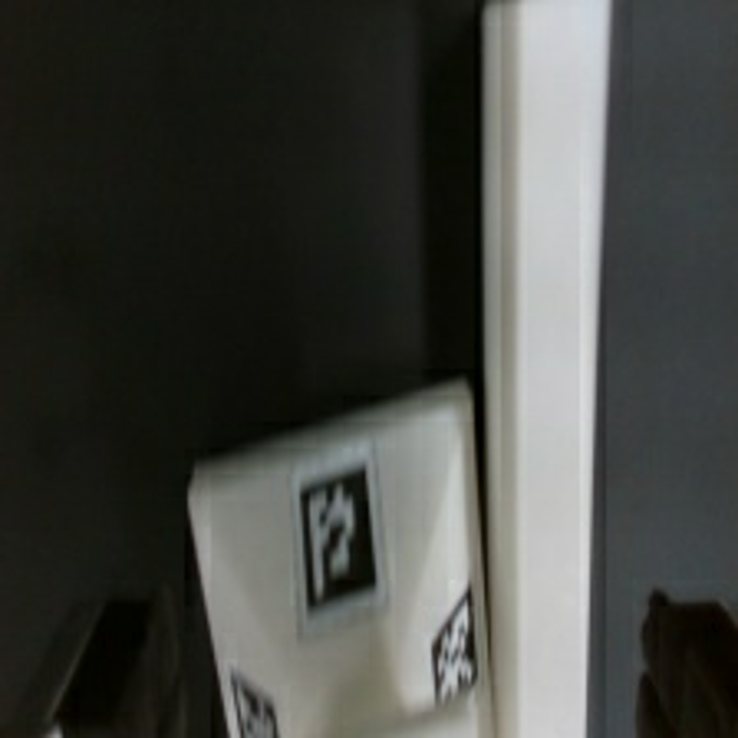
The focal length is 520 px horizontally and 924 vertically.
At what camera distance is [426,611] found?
155mm

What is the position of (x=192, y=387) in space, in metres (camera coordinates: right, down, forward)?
(-0.055, 0.004, 0.157)

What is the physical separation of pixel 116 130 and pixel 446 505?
0.109m

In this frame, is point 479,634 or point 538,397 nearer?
point 538,397

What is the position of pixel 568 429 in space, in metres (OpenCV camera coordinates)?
(0.051, 0.010, 0.136)

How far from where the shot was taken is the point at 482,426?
0.169 meters

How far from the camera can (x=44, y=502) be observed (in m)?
0.160

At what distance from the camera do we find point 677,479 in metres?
0.178

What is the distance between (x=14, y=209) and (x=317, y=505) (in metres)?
0.095

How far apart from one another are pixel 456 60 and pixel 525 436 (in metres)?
0.062

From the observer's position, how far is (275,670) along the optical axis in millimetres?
153

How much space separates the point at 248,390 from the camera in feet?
0.520

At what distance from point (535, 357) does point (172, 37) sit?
106 mm

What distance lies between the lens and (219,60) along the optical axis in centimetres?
14.1

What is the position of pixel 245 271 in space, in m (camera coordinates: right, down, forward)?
(-0.038, -0.015, 0.152)

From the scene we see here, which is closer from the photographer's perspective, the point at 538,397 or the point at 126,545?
the point at 538,397

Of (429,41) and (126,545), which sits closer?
(429,41)

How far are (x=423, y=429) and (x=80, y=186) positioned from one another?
102mm

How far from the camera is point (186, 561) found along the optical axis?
0.550ft

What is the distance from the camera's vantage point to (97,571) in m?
0.165
